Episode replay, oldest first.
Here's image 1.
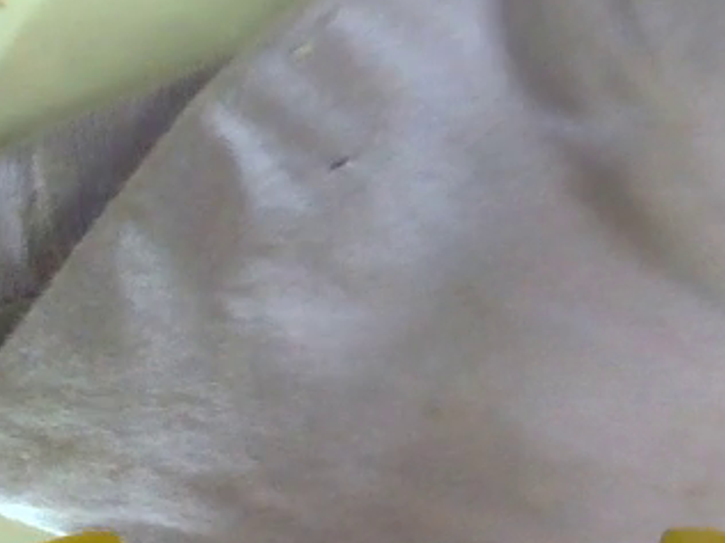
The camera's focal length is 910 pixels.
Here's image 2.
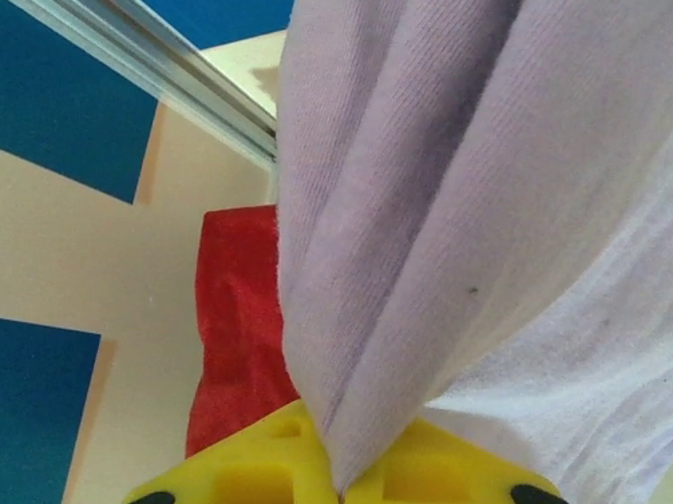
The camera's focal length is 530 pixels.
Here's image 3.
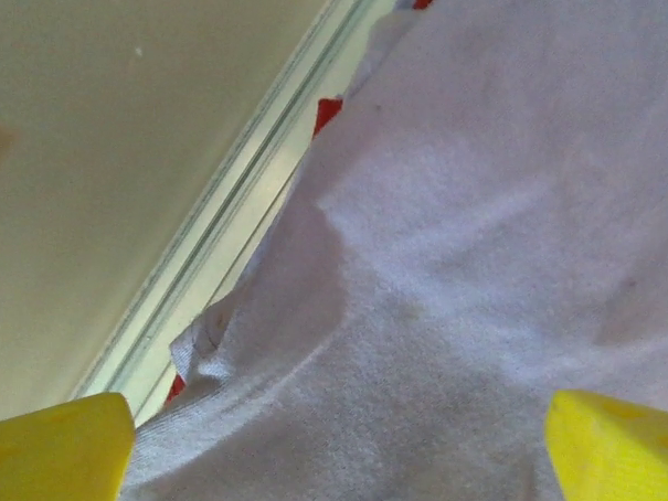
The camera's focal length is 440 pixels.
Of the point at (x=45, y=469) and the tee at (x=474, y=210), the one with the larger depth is the tee at (x=474, y=210).
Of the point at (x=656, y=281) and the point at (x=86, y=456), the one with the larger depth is the point at (x=656, y=281).
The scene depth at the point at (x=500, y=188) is 11 cm.
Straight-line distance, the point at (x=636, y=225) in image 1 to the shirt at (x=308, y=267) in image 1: 4 cm.
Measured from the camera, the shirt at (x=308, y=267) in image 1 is 11 cm away.
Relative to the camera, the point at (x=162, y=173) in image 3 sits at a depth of 18 cm.
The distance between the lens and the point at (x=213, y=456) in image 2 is 7 cm.
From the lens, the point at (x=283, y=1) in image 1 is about 10 cm away.
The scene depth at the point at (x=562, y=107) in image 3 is 11 cm.
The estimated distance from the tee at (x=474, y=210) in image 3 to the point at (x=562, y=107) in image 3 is 4 cm.
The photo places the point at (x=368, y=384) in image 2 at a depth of 6 cm.
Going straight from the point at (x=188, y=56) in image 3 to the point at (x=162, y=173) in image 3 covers 5 cm.
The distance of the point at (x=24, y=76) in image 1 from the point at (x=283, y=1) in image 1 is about 3 cm.
